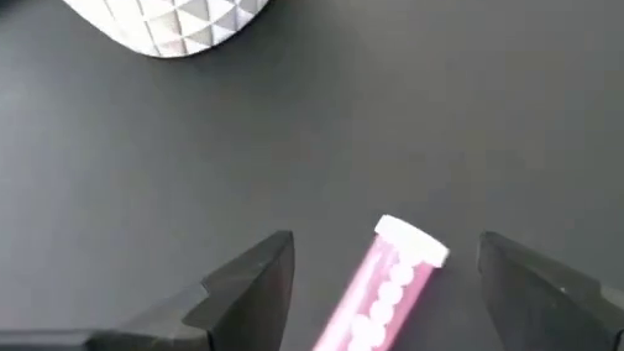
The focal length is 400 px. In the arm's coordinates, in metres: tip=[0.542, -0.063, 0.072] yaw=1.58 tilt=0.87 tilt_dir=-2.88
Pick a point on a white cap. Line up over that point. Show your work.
White cap: at (412, 242)
Where the gripper would land: (409, 276)
Error right in the image ~ 0.003 m
Error up in the image ~ 0.011 m
Image right, in the arm's axes = (cos(yaw), sin(yaw)) = (cos(1.58), sin(1.58)) = (-0.009, 1.000)
Image up, in the arm's axes = (-sin(yaw), cos(yaw)) = (-1.000, -0.009)
Move = error right * image right + error up * image up = 0.003 * (-0.009, 1.000) + 0.011 * (-1.000, -0.009) = (-0.011, 0.003) m
Goal = tip + move = (0.542, -0.063) + (-0.011, 0.003) = (0.531, -0.060) m
Length of the move = sqrt((-0.011)**2 + 0.003**2) = 0.011 m
Lined up to begin with (within 0.02 m)? 0.011 < 0.02, so yes
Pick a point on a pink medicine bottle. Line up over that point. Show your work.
Pink medicine bottle: at (377, 310)
Where the gripper would land: (409, 276)
Error right in the image ~ -0.012 m
Error up in the image ~ -0.010 m
Image right, in the arm's axes = (cos(yaw), sin(yaw)) = (cos(1.58), sin(1.58)) = (-0.009, 1.000)
Image up, in the arm's axes = (-sin(yaw), cos(yaw)) = (-1.000, -0.009)
Move = error right * image right + error up * image up = -0.012 * (-0.009, 1.000) + (-0.010) * (-1.000, -0.009) = (0.010, -0.012) m
Goal = tip + move = (0.542, -0.063) + (0.010, -0.012) = (0.552, -0.075) m
Length of the move = sqrt(0.010**2 + (-0.012)**2) = 0.016 m
Lined up to begin with (within 0.02 m)? 0.016 < 0.02, so yes
